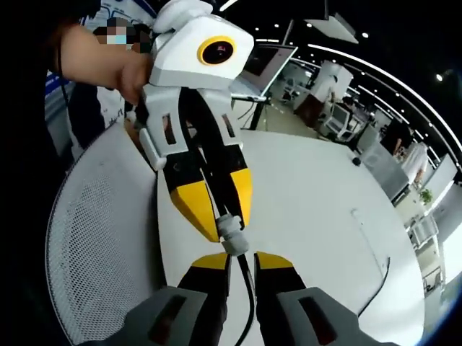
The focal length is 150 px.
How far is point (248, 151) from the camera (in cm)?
49.1
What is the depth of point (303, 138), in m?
0.709
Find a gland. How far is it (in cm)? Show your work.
Location: (232, 231)
Edges: (220, 239), (242, 232)
Size in the image = sqrt((242 - 220)^2 + (239 - 232)^2) = 23 px
Actual size: about 1.7 cm
Depth = focal length * actual size / size in the image = 150 * 1.7 / 23 = 11.1 cm
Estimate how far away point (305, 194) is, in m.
0.418
